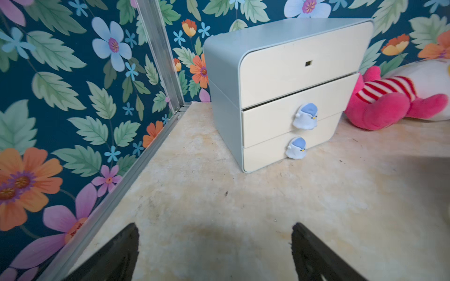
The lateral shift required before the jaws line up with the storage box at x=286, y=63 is 2.8 in to the right.
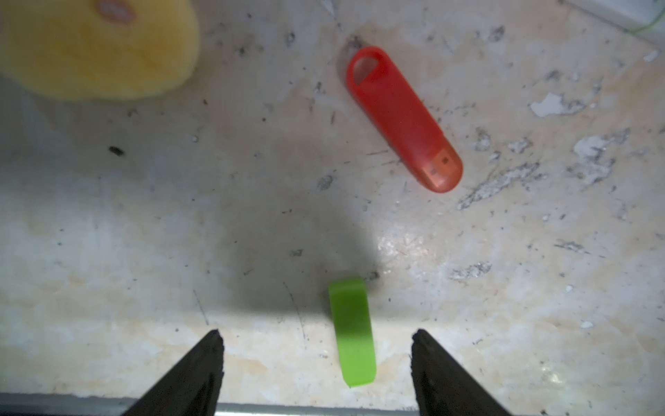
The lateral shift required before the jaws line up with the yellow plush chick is 2.4 in to the left.
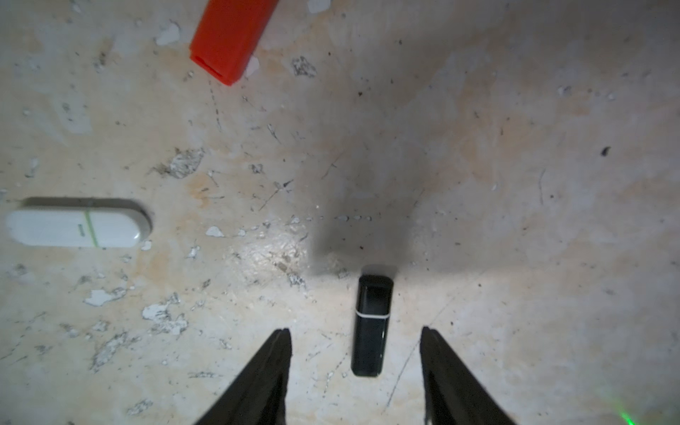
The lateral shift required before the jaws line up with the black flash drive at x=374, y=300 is 0.5 in to the right.
